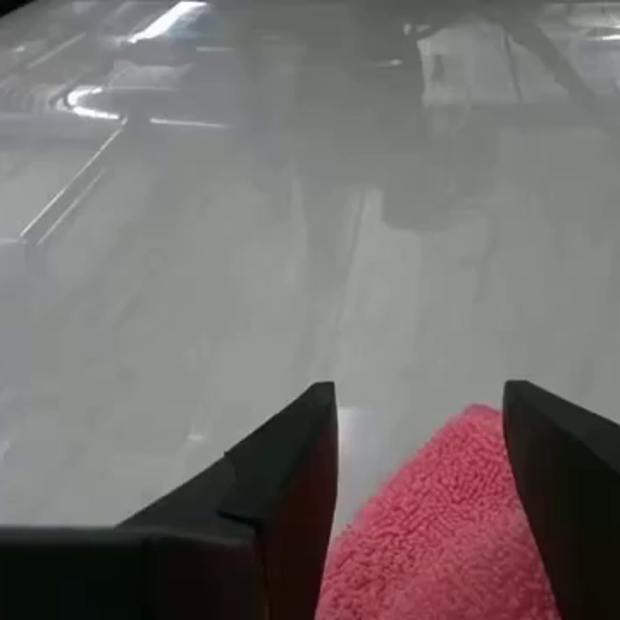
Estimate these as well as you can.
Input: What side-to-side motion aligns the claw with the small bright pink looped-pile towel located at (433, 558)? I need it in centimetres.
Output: 0.8 to the right
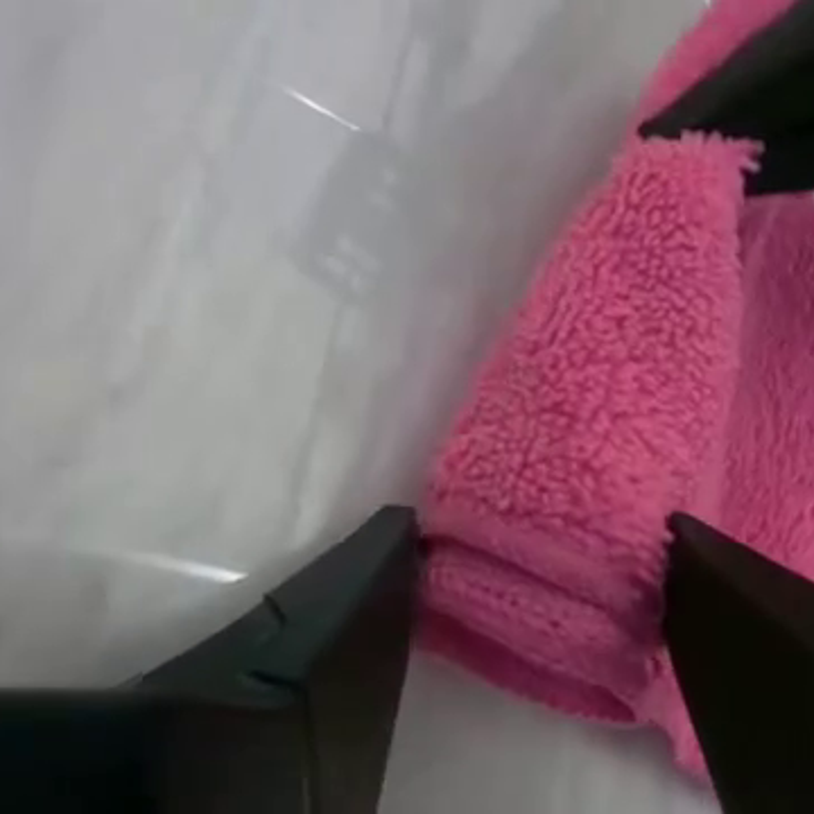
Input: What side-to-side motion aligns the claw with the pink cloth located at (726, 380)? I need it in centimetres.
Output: 3.1 to the right
